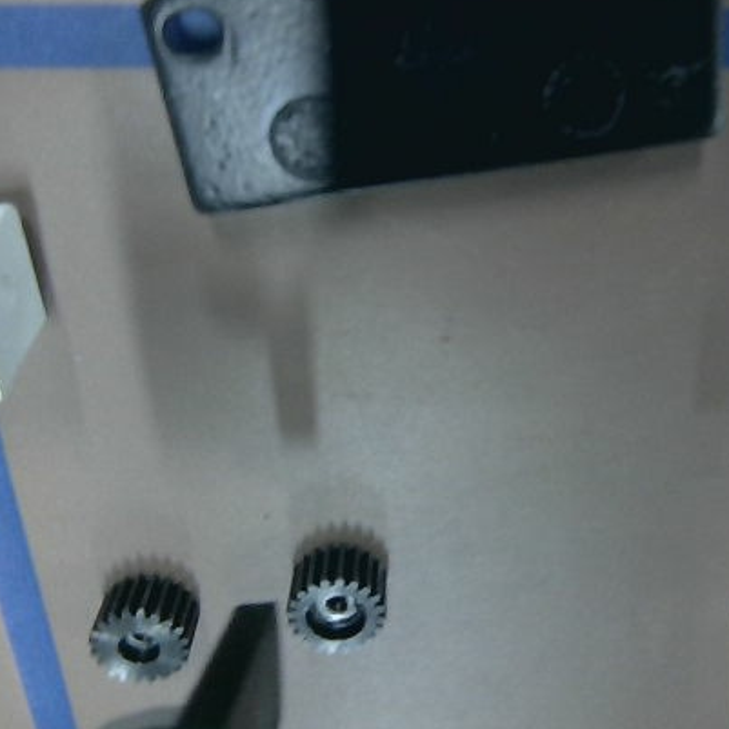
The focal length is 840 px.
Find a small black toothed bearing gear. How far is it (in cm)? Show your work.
Pixel: (335, 608)
Edges: (334, 653), (339, 544)
Size in pixels = √((339 − 334)² + (653 − 544)²) = 109 px
Physical size ≈ 2.4 cm
Distance = focal length × physical size / size in pixels = 840 × 2.4 / 109 = 18.5 cm
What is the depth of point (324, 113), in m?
0.136
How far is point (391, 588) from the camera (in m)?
0.195
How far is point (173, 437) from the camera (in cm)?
17.4
